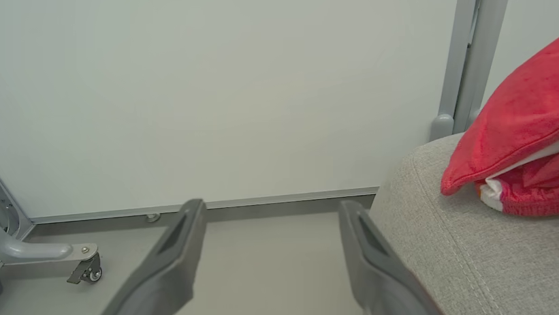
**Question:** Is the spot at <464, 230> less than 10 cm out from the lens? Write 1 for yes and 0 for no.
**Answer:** 0

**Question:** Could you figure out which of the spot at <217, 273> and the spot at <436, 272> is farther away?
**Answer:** spot at <217, 273>

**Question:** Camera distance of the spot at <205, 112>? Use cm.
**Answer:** 63.7

